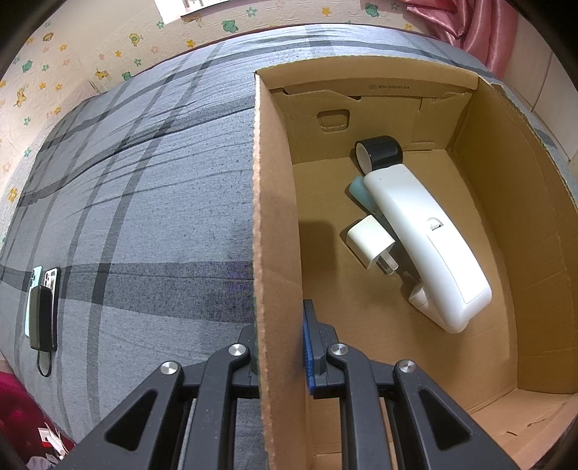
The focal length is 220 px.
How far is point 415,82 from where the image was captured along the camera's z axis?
4.99 inches

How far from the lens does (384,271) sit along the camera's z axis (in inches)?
6.65

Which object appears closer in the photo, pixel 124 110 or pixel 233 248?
pixel 233 248

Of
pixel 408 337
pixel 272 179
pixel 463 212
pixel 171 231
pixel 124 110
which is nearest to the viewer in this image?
pixel 272 179

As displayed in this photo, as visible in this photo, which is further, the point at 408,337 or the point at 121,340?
the point at 121,340

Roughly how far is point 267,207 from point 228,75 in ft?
1.55

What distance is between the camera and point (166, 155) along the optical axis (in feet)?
0.92

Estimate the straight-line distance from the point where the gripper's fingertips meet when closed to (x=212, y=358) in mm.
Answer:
64

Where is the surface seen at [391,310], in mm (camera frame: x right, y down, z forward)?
(83, 47, 157)

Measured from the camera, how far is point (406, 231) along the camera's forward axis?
0.13 m

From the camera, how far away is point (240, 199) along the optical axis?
22.1 cm

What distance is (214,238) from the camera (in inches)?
8.14

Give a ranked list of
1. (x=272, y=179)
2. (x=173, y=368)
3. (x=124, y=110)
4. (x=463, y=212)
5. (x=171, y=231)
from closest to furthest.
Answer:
(x=173, y=368), (x=272, y=179), (x=463, y=212), (x=171, y=231), (x=124, y=110)

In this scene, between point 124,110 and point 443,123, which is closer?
point 443,123

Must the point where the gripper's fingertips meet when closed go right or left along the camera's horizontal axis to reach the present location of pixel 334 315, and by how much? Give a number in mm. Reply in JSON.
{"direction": "right", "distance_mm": 38}

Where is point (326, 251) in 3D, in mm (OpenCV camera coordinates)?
(34, 1, 184)

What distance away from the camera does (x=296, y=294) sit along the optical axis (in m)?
0.10

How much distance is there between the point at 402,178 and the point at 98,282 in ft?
1.14

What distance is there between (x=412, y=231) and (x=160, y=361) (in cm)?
23.0

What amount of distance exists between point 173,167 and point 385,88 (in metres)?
0.27

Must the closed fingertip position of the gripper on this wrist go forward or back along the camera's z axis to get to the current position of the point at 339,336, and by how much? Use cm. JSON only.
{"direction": "forward", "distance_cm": 2.7}

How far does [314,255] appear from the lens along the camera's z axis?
18.5 cm

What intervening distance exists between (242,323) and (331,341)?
10.1cm

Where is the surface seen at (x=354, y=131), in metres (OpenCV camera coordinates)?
(0.067, -0.116, 0.188)

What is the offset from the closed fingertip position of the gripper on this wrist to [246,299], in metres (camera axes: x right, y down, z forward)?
(-0.032, 0.005, 0.047)

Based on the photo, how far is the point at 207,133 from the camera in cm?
28.3

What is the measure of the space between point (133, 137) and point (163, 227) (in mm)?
289
